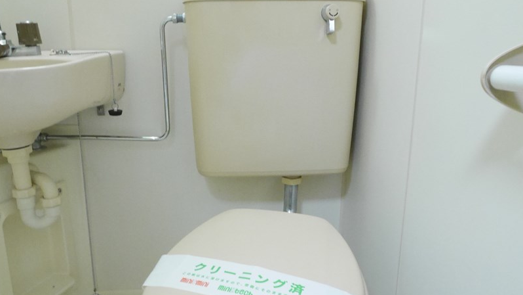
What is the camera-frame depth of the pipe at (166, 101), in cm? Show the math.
Edge pixels: (41, 143), (183, 13)
Real size across the line of sight ≈ 49.1 cm
Apparent size = √((183 - 41)² + (143 - 13)²) = 193 px
Focal length ≈ 340 px
Depth = focal length × real size / apparent size = 340 × 49.1 / 193 = 86.5 cm
